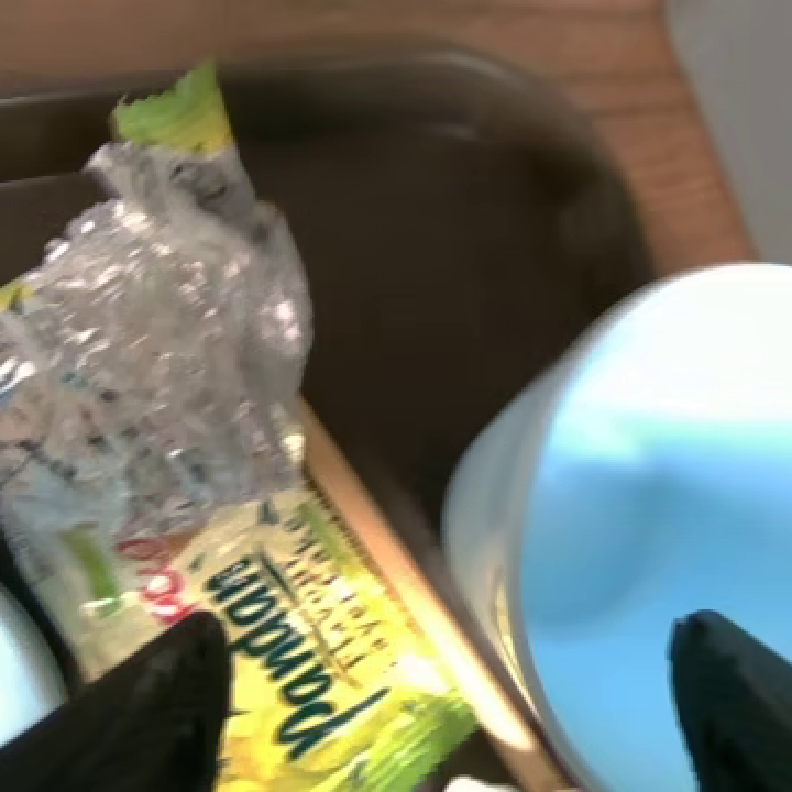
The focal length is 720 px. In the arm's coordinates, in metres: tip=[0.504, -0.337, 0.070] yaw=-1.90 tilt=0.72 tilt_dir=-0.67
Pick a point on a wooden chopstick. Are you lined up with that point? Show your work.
Wooden chopstick: at (386, 575)
Spot straight below the gripper: (370, 611)
Error right in the image ≈ 0.004 m
Error up in the image ≈ 0.008 m
Image right, in the arm's axes = (cos(yaw), sin(yaw)) = (cos(-1.90), sin(-1.90)) = (-0.323, -0.946)
Image up, in the arm's axes = (-sin(yaw), cos(yaw)) = (0.946, -0.323)
Move = error right × image right + error up × image up = 0.004 × (-0.323, -0.946) + 0.008 × (0.946, -0.323) = (0.006, -0.006) m
New position = tip + move = (0.504, -0.337) + (0.006, -0.006) = (0.510, -0.343) m
Distance to move = √(0.006² + (-0.006)²) = 0.008 m
Lined up (within 0.02 m)? 0.008 < 0.02, so yes
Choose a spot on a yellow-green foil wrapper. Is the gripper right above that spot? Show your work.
Yellow-green foil wrapper: at (166, 441)
Spot straight below the gripper: (370, 611)
Error right in the image ≈ -0.043 m
Error up in the image ≈ 0.033 m
Image right, in the arm's axes = (cos(yaw), sin(yaw)) = (cos(-1.90), sin(-1.90)) = (-0.323, -0.946)
Image up, in the arm's axes = (-sin(yaw), cos(yaw)) = (0.946, -0.323)
Move = error right × image right + error up × image up = -0.043 × (-0.323, -0.946) + 0.033 × (0.946, -0.323) = (0.045, 0.030) m
New position = tip + move = (0.504, -0.337) + (0.045, 0.030) = (0.549, -0.307) m
Distance to move = √(0.045² + 0.030²) = 0.054 m
Lined up (within 0.02 m)? 0.054 ≥ 0.02, so no
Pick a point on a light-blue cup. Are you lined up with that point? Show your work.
Light-blue cup: at (760, 529)
Spot straight below the gripper: (370, 611)
Error right in the image ≈ 0.074 m
Error up in the image ≈ 0.018 m
Image right, in the arm's axes = (cos(yaw), sin(yaw)) = (cos(-1.90), sin(-1.90)) = (-0.323, -0.946)
Image up, in the arm's axes = (-sin(yaw), cos(yaw)) = (0.946, -0.323)
Move = error right × image right + error up × image up = 0.074 × (-0.323, -0.946) + 0.018 × (0.946, -0.323) = (-0.007, -0.076) m
New position = tip + move = (0.504, -0.337) + (-0.007, -0.076) = (0.497, -0.413) m
Distance to move = √((-0.007)² + (-0.076)²) = 0.076 m
Lined up (within 0.02 m)? 0.076 ≥ 0.02, so no
